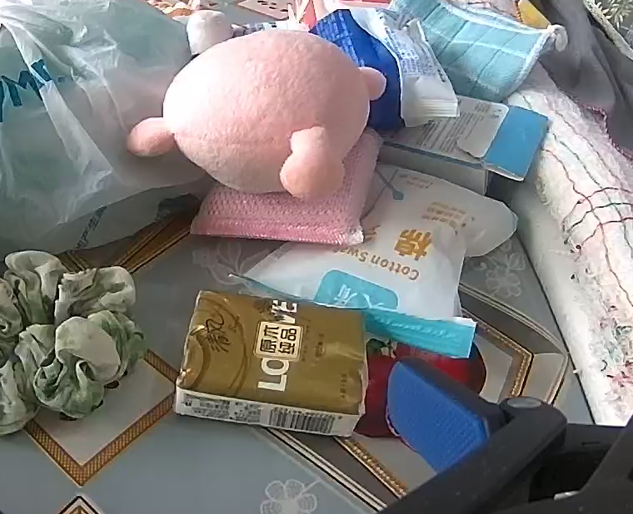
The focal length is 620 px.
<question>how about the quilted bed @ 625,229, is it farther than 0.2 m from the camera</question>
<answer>yes</answer>
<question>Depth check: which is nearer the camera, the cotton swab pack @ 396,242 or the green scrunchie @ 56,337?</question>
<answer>the green scrunchie</answer>
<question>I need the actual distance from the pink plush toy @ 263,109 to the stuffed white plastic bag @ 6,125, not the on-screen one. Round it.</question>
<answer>around 0.11 m</answer>
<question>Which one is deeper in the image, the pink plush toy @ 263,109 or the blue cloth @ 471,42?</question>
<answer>the blue cloth</answer>
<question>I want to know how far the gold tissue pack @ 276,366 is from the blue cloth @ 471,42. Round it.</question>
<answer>around 0.29 m</answer>
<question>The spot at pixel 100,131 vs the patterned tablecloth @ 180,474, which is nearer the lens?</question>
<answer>the patterned tablecloth @ 180,474</answer>
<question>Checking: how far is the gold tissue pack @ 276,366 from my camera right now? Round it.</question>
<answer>around 0.23 m</answer>
